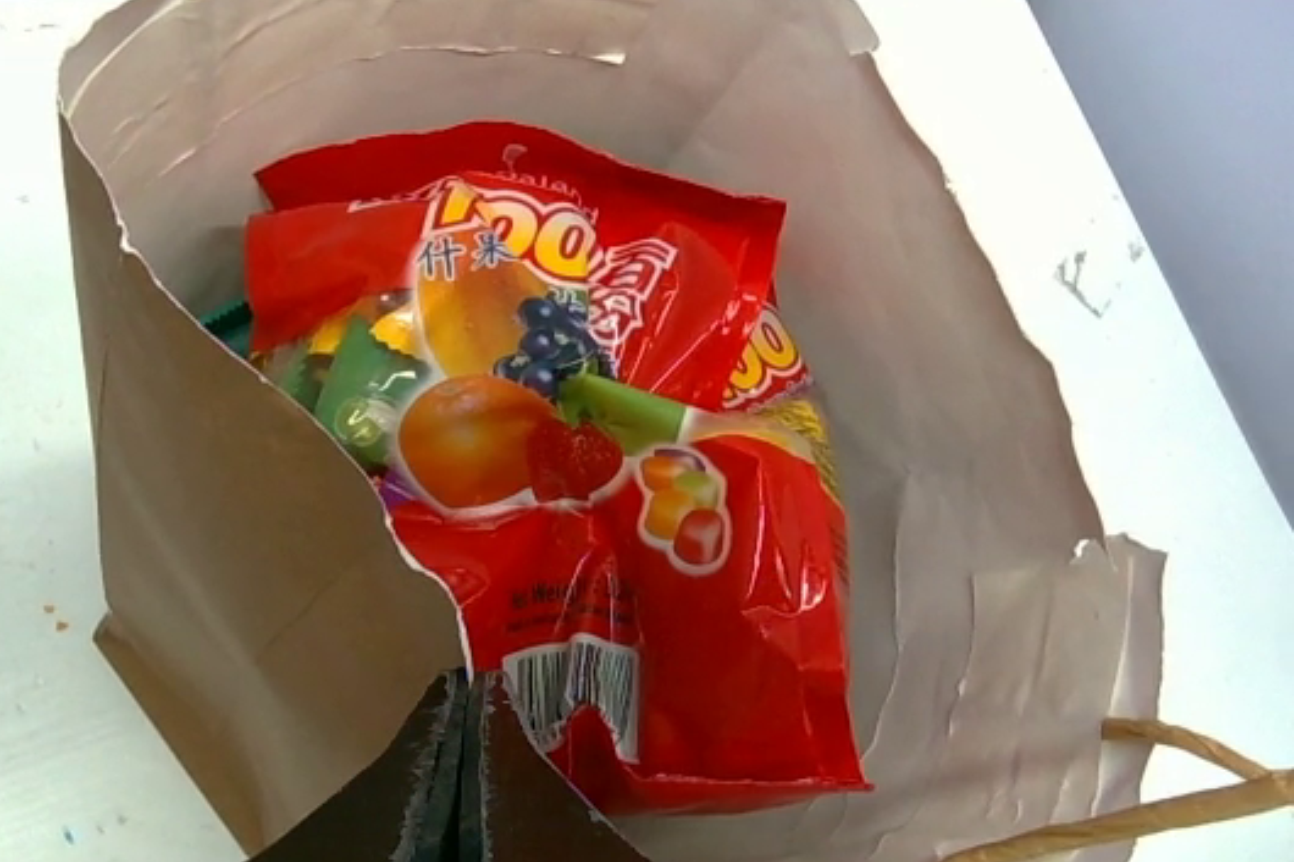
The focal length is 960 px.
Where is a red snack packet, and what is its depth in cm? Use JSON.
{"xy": [636, 545], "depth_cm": 18.5}
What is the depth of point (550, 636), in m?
0.186
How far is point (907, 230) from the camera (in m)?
0.217
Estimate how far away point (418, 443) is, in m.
0.184
